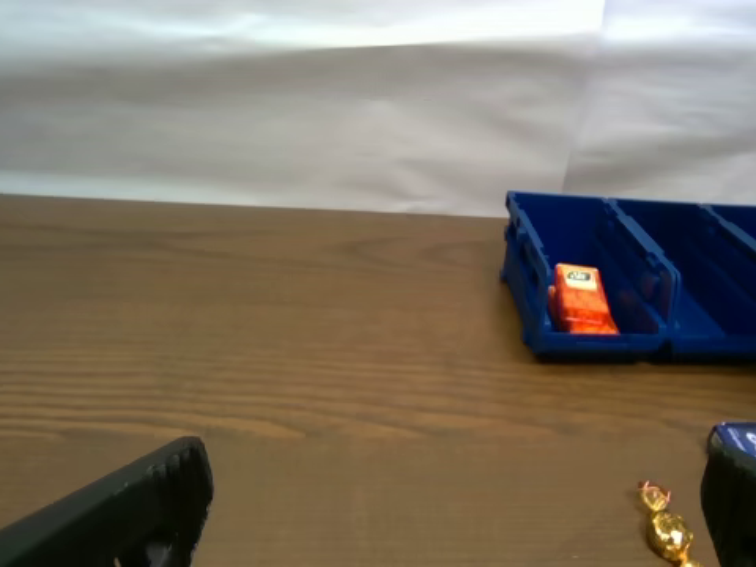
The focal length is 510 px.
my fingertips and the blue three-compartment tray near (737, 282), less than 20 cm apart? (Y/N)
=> N.
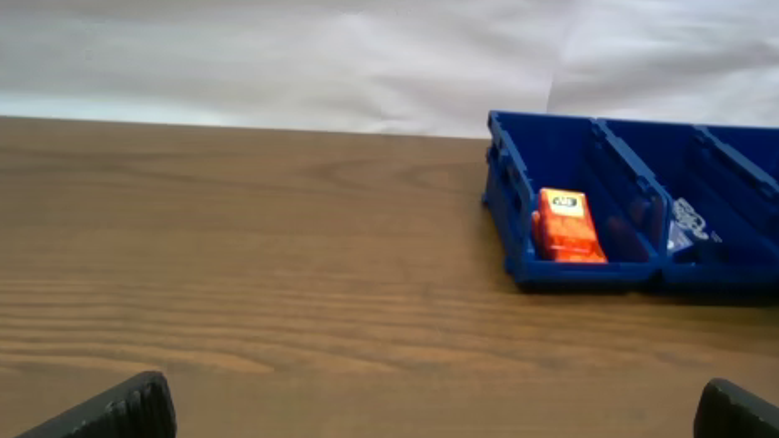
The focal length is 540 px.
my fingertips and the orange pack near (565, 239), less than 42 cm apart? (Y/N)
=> Y.
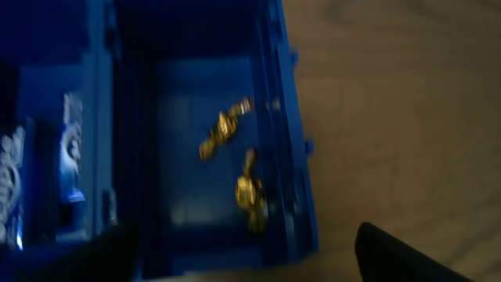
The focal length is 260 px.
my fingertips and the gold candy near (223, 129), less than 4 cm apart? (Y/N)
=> N.
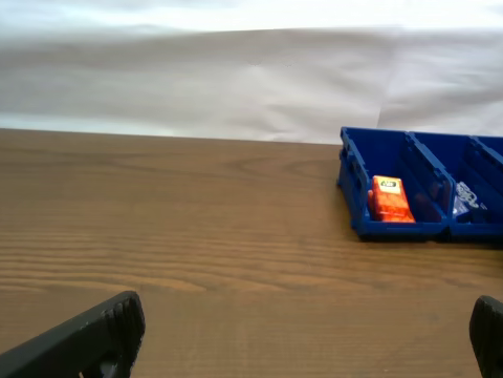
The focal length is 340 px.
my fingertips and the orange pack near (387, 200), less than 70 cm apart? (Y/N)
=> Y.
